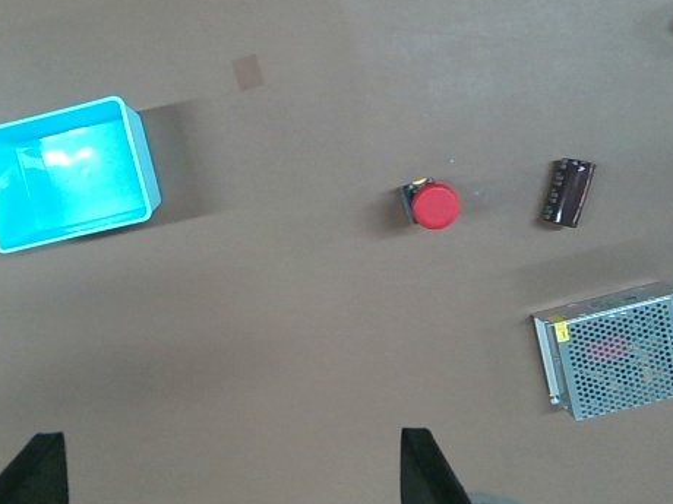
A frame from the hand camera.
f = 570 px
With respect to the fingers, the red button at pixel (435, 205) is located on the right.
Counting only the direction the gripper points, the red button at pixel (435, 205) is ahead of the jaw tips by 12.2 inches.
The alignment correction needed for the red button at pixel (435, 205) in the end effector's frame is 5.7 inches to the right and 2.2 inches up.
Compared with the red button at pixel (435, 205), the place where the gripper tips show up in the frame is lower.
